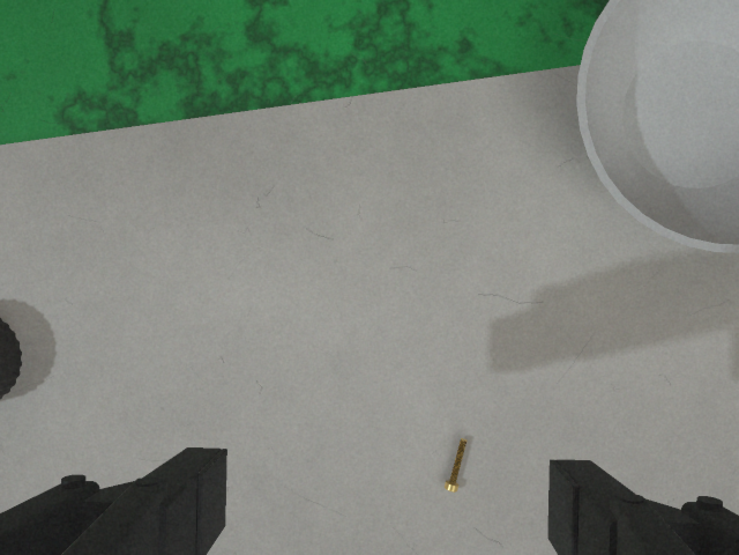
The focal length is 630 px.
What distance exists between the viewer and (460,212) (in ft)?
0.856

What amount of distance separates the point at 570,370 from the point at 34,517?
0.207 m

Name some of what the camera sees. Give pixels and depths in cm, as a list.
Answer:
- bolt [455,471]: 26.0 cm
- bowl [666,115]: 25.1 cm

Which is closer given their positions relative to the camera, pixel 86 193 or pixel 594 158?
pixel 594 158

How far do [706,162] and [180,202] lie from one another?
8.52 inches

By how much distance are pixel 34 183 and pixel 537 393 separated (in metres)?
0.233

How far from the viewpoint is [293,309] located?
26.6 centimetres

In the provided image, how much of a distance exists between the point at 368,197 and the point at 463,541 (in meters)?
0.150

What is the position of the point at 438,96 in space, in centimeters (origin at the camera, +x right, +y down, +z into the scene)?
(2.9, -7.5, 26.0)

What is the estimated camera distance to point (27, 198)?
0.272 meters

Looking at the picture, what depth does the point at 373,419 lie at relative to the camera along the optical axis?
26.5 cm

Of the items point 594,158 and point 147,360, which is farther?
point 147,360

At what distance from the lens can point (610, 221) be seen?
0.844 ft

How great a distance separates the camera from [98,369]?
0.893 ft

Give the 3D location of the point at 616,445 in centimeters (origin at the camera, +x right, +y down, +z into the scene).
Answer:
(10.2, 7.0, 25.9)

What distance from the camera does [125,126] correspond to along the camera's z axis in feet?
0.890

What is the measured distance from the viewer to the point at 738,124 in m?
0.249
